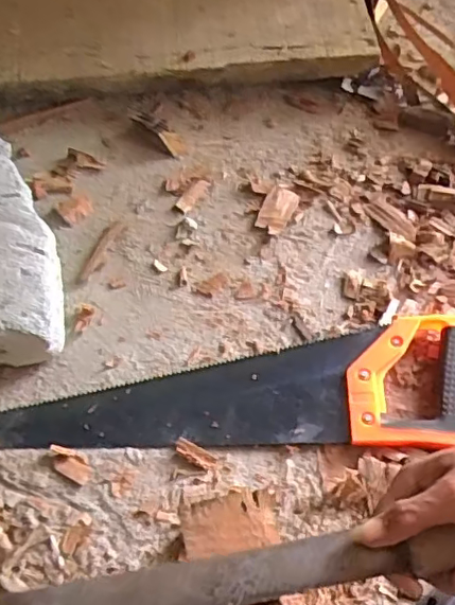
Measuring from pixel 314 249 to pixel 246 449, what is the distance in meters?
0.216

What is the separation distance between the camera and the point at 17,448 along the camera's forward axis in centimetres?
48.8

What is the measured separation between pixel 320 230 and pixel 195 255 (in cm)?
12.9

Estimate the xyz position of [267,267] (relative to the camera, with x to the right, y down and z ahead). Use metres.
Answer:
(0.039, -0.033, 0.583)

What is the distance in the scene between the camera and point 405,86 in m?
0.697

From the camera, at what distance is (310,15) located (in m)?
0.701

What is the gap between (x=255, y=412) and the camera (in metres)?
0.499

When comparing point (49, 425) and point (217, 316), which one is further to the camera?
point (217, 316)

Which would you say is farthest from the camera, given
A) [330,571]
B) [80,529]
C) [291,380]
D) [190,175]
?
[190,175]

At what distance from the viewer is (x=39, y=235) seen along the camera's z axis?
20.79 inches

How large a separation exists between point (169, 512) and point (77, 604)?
0.119 m

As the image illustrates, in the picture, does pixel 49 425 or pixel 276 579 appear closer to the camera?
pixel 276 579

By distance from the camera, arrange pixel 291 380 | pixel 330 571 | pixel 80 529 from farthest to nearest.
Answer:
pixel 291 380, pixel 80 529, pixel 330 571

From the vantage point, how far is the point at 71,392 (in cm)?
51.4

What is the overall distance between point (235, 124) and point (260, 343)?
27.7cm

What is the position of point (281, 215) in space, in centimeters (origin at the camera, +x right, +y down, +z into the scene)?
(5.4, -8.7, 61.0)

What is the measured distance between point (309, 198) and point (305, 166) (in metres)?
0.045

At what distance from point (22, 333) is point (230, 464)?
0.634 ft

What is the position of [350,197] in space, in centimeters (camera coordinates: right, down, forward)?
(12.8, -10.9, 62.9)

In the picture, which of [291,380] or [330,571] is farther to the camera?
[291,380]

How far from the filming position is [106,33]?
67.5cm

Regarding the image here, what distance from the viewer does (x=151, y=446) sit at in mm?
489

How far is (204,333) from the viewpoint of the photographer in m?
0.545
